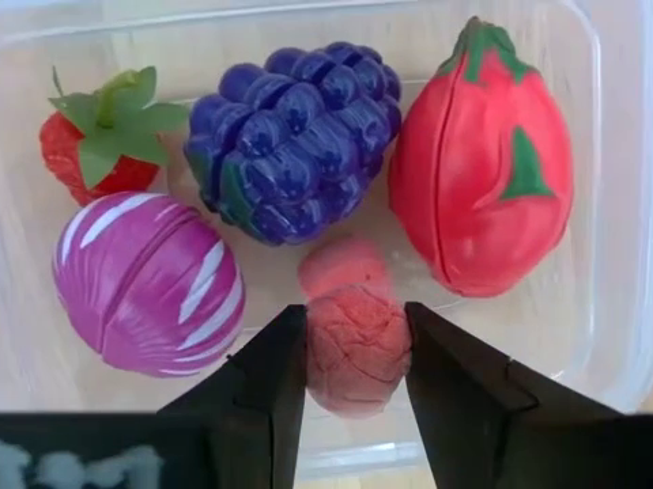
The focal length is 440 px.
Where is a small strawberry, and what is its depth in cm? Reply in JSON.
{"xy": [105, 154], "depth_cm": 11.1}
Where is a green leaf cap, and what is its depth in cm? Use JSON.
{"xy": [113, 114], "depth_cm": 11.2}
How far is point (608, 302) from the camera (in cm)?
16.3
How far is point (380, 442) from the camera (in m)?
0.168
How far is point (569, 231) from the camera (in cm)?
15.7
